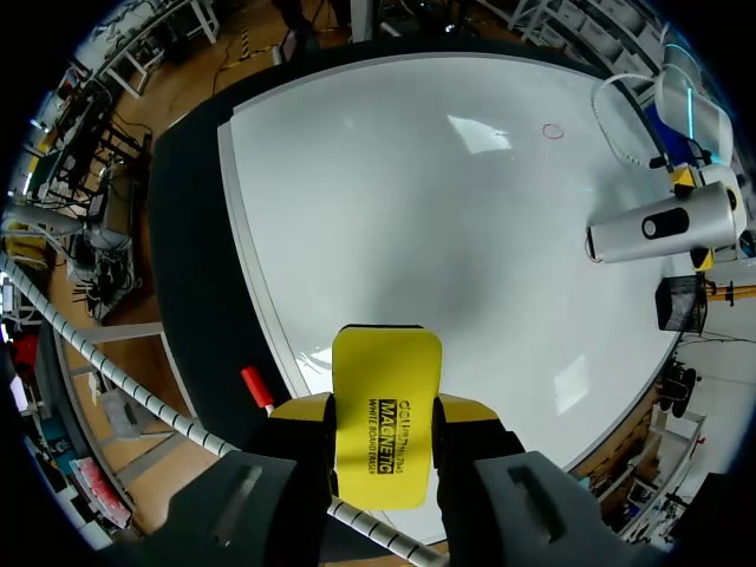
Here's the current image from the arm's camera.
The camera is twenty centimetres above the work surface.
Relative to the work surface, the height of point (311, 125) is zero centimetres.
